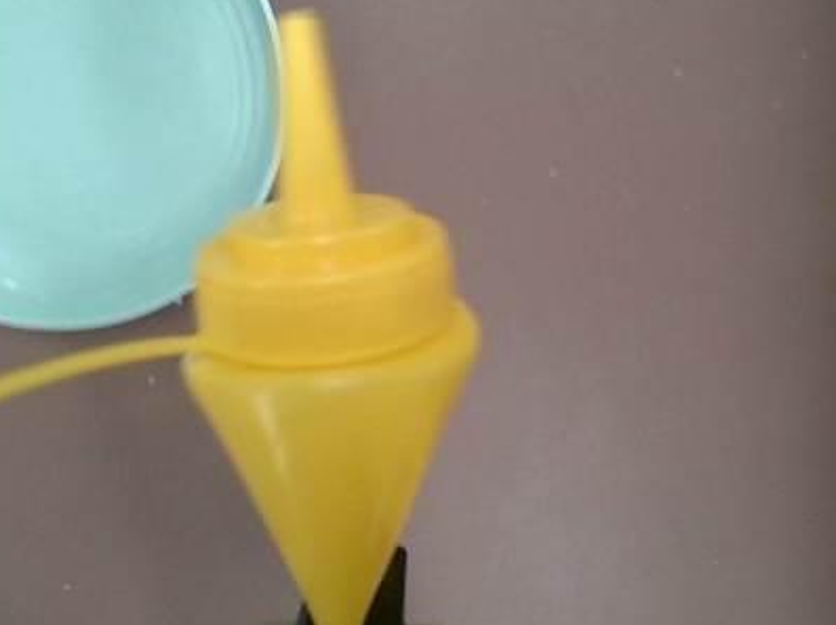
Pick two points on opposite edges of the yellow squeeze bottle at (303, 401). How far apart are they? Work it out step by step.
Actual span: about 3.7 cm
Edges: (185, 369), (437, 438)
Span in pixels = sqrt((437 - 185)^2 + (438 - 369)^2) = 261 px
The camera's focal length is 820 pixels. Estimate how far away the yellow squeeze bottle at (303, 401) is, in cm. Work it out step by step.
Distance from the camera = focal length * actual span / span in pixels = 820 * 3.7 / 261 = 11.6 cm
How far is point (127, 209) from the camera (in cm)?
35.7
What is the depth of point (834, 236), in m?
0.401
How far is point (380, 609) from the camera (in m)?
0.132
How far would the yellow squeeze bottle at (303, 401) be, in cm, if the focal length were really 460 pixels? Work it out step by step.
Distance from the camera = focal length * actual span / span in pixels = 460 * 3.7 / 261 = 6.5 cm
